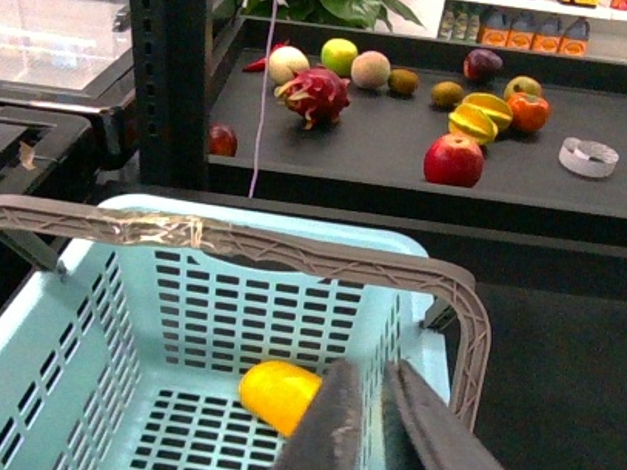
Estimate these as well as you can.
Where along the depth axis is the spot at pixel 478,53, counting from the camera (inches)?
That's 56.6 in.
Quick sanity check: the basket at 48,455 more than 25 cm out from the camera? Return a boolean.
True
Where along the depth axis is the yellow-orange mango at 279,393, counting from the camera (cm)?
Close to 55.1 cm.
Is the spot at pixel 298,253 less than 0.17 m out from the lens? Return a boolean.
False
